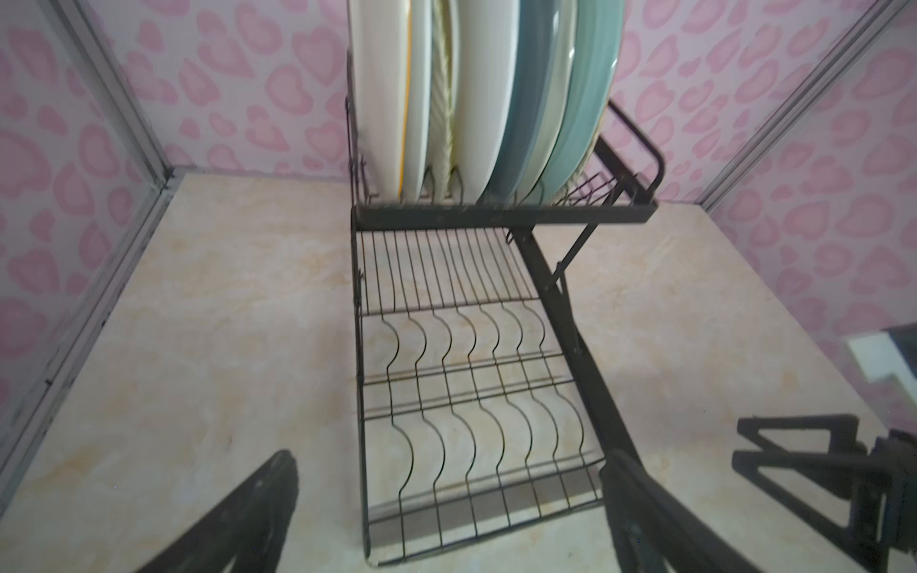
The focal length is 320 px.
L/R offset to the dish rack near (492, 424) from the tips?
0.060 m right, more or less.
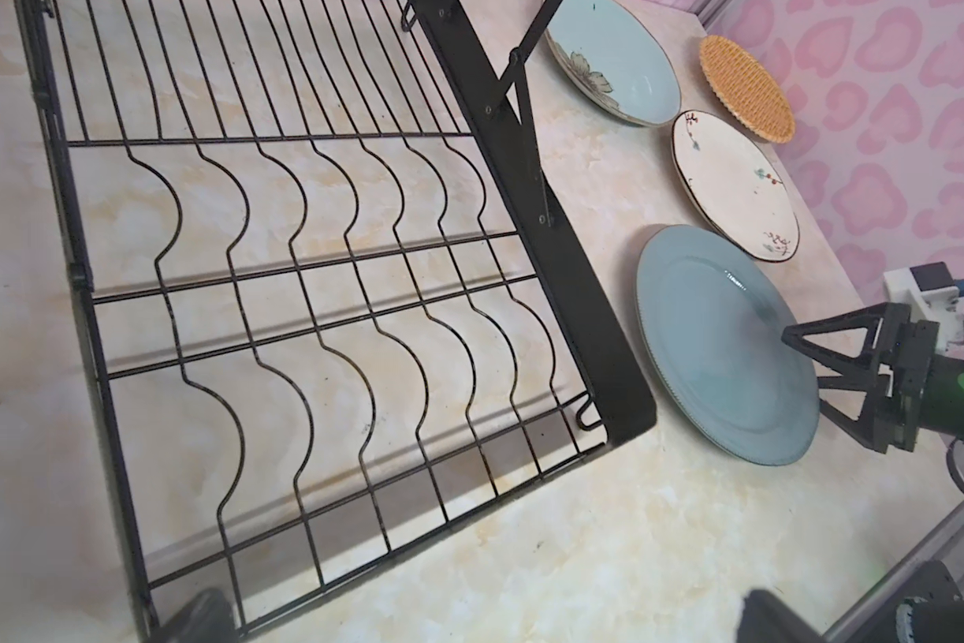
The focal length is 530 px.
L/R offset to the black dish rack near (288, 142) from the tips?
0.128 m left, more or less.
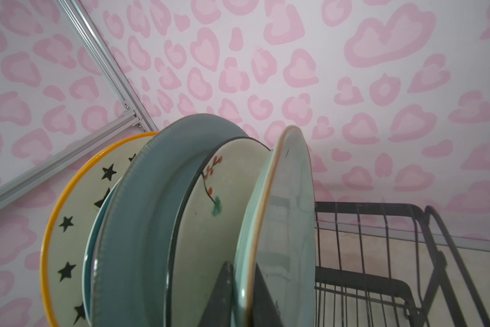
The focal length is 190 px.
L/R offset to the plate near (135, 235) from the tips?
0.054 m left, more or less.
